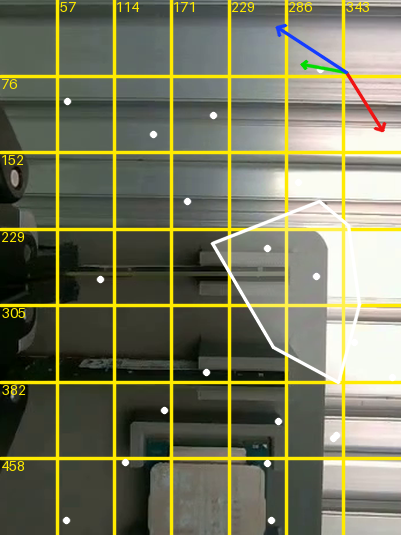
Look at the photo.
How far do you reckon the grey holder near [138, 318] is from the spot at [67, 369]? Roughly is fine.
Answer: ~3 cm
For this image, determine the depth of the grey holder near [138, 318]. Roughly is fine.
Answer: ~18 cm
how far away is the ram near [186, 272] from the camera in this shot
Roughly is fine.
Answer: ~16 cm
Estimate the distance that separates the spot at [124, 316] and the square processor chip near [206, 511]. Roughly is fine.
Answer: ~8 cm
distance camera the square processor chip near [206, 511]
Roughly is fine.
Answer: ~17 cm
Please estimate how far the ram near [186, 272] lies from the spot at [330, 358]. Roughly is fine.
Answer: ~7 cm
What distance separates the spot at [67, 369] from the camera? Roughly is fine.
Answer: ~16 cm
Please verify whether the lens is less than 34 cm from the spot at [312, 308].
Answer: yes
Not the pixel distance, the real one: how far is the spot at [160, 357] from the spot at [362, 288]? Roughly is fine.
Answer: ~9 cm
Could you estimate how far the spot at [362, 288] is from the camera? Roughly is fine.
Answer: ~19 cm
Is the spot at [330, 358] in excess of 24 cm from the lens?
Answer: no
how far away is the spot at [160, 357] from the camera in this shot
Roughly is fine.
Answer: ~18 cm
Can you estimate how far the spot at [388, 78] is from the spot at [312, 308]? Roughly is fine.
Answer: ~10 cm
